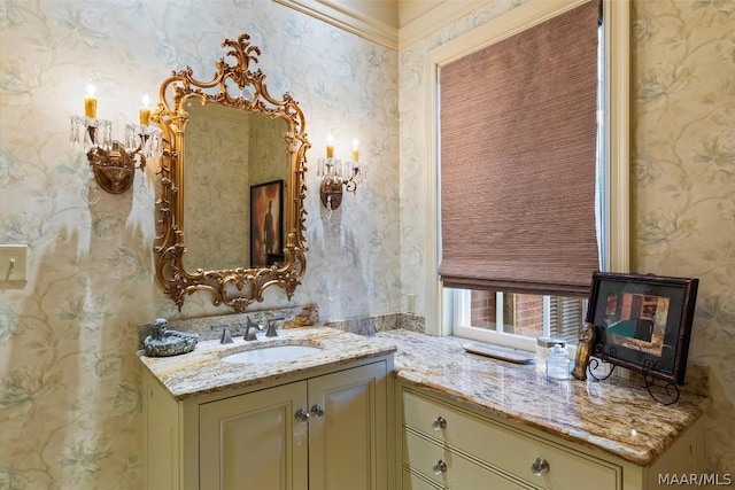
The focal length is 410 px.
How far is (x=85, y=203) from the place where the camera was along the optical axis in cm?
141

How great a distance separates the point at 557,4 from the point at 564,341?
1366 millimetres

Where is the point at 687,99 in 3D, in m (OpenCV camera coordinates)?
(1.06, -0.48, 1.35)

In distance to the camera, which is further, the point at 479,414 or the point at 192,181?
the point at 192,181

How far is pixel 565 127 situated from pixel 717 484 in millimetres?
1295

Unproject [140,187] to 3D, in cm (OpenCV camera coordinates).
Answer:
(-85, -21, 152)

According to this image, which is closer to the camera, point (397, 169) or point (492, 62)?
point (492, 62)

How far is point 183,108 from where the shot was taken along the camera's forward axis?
5.25ft

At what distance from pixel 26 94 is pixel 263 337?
3.84 ft

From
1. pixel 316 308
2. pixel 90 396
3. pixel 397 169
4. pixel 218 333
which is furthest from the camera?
pixel 397 169

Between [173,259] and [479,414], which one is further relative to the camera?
[173,259]

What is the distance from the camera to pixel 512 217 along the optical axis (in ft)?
5.84

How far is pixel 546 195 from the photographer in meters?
1.67

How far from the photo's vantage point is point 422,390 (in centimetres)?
151

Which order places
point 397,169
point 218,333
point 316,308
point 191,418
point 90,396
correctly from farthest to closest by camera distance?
point 397,169
point 316,308
point 218,333
point 90,396
point 191,418

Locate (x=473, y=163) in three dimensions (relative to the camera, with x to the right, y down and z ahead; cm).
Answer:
(51, -39, 195)

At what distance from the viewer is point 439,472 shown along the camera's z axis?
1447 mm

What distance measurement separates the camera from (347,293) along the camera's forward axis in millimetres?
2121

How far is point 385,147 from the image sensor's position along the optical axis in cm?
230

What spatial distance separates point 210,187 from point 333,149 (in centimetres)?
64

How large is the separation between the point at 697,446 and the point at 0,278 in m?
2.21

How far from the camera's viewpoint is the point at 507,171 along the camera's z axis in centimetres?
180

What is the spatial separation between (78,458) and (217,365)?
1.94ft
